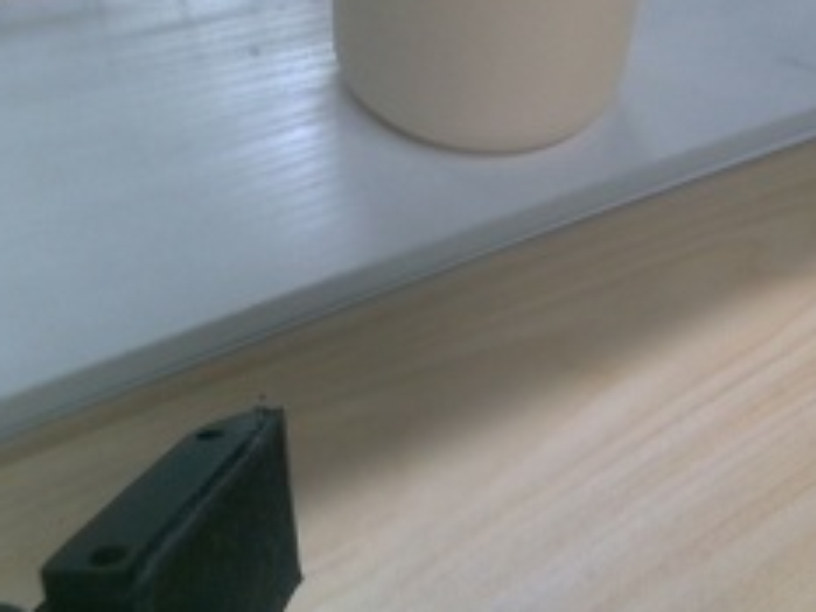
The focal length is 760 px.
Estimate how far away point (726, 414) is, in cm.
19.0
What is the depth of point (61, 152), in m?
0.195
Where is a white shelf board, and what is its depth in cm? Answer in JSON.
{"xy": [26, 246], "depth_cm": 17.6}
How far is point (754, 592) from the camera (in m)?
0.164
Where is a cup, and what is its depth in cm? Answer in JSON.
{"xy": [492, 64], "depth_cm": 18.7}
